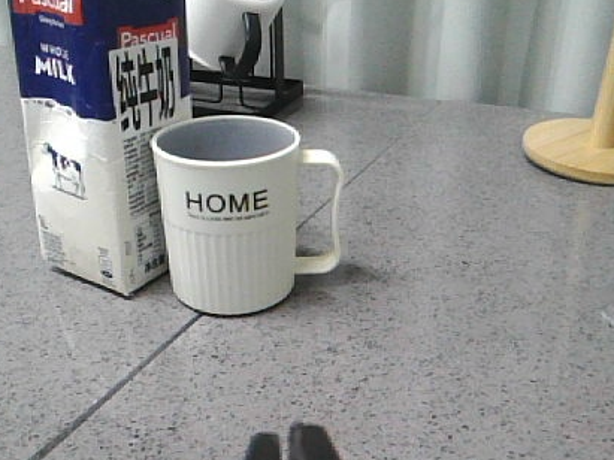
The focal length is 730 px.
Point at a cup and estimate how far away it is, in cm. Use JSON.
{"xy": [226, 169], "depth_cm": 37.6}
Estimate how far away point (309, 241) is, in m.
0.511
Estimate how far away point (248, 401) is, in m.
0.362
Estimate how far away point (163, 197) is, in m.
0.407
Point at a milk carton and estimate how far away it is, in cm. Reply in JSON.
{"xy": [97, 11], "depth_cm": 36.2}
